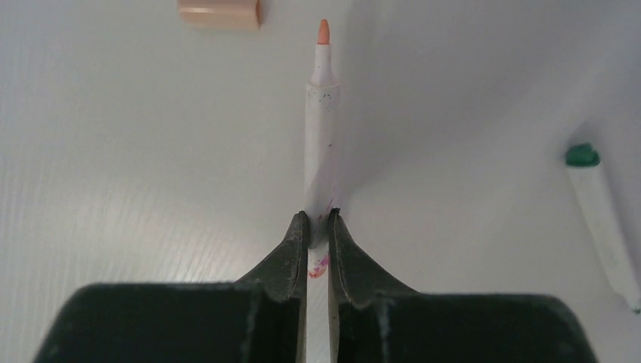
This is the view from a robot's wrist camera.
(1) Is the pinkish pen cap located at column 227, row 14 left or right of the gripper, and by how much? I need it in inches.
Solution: Left: 1.4 in
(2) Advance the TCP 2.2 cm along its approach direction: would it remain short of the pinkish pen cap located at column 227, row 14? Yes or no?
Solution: Yes
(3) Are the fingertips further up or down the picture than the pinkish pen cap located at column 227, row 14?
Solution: Down
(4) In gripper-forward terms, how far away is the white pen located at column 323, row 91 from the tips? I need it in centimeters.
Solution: 1.6 cm
